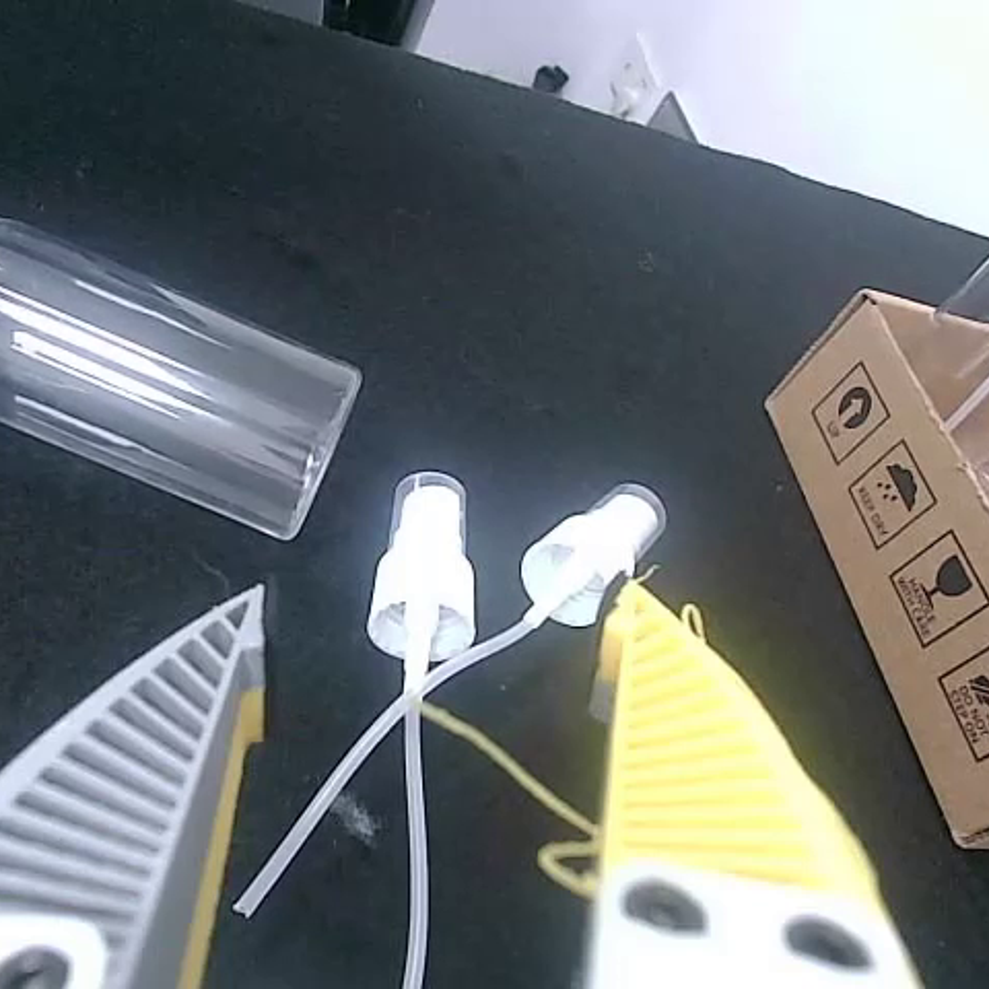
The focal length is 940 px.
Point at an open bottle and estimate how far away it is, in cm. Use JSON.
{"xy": [120, 380], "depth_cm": 20.5}
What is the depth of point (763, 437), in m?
0.317
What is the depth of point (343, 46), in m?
0.398
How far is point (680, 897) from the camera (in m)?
0.080
